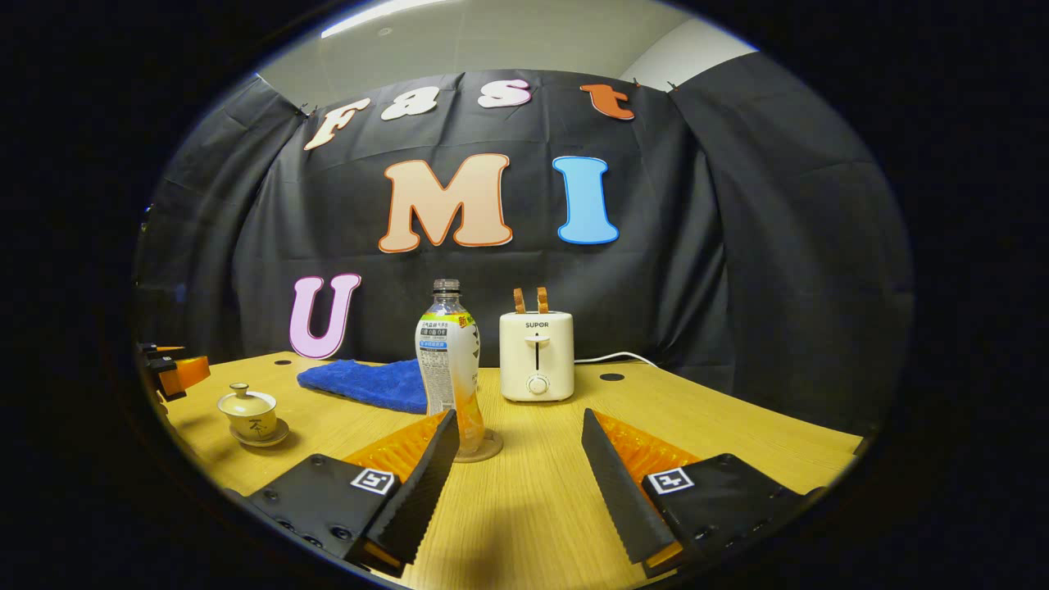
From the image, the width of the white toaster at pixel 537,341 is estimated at 0.12m.
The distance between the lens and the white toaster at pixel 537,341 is 0.39m.
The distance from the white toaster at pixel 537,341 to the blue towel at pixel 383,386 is 0.28m.
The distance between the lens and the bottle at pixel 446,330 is 0.22m.
